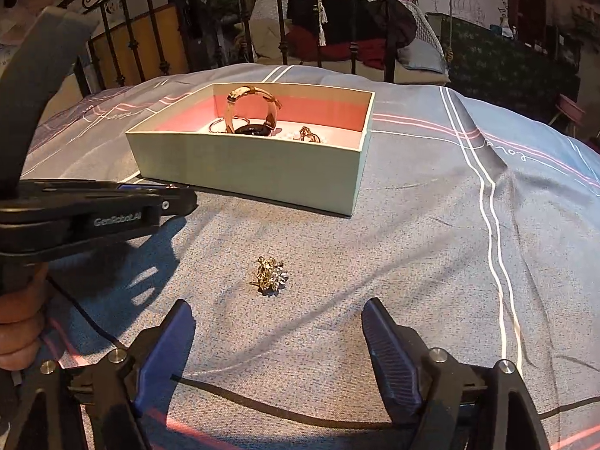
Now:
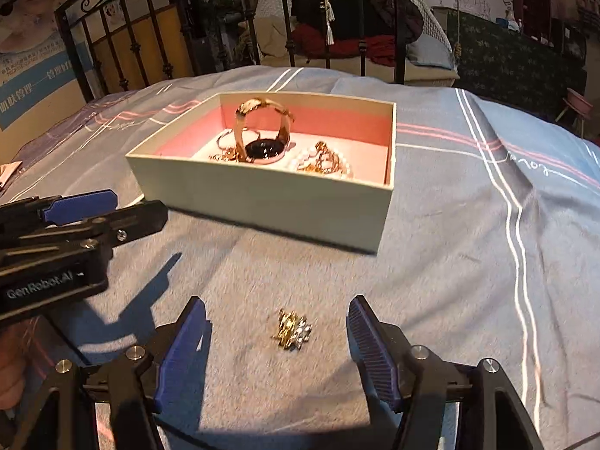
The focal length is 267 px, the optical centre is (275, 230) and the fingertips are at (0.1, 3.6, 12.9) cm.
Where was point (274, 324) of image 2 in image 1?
[254, 271]
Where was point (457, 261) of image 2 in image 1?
[428, 223]
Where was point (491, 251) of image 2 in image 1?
[463, 218]
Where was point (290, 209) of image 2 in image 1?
[271, 175]
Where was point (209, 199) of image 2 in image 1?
[200, 172]
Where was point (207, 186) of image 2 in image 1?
[199, 157]
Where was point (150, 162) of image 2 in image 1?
[149, 138]
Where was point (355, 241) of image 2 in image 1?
[331, 206]
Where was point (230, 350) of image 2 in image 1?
[211, 294]
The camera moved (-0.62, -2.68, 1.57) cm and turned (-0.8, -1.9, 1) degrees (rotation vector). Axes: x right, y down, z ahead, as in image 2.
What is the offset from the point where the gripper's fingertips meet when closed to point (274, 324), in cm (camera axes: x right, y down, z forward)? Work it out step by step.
Match in image 1: (254, 271)
Lens distortion: small
Corrected for the turn = (254, 271) rotated by (0.8, 1.9, -1) degrees = (264, 267)
Shift in y = 267 - 324 = -57 px
Pixels from centre = 267 - 230 = 37 px
Depth = (focal length * move down - pixels from centre * move ahead) / shift = (267 * (-2.68) - 37 * 1.57) / (-57) = (-715.56 - 58.09) / (-57) = -773.65 / (-57) = 13.6 cm
Right of the camera ~ 0.0 cm
Down from the camera ~ 5.0 cm
From the fingertips = (right, down, depth) - fingertips = (0.0, 5.0, 13.6) - (0.1, 3.6, 12.9) = (-0.1, 1.4, 0.7) cm
Would the fingertips close on that exact spot? maybe
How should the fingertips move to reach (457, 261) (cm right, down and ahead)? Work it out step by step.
Match in image 1: (428, 223)
Lens distortion: too large to triangulate
Depth ~ 13.4 cm
Right of the camera ~ 11.1 cm
Down from the camera ~ 1.9 cm
From the fingertips = (right, down, depth) - fingertips = (11.1, 1.9, 13.4) - (0.1, 3.6, 12.9) = (11.0, -1.7, 0.5) cm
Would the fingertips close on that exact spot? no
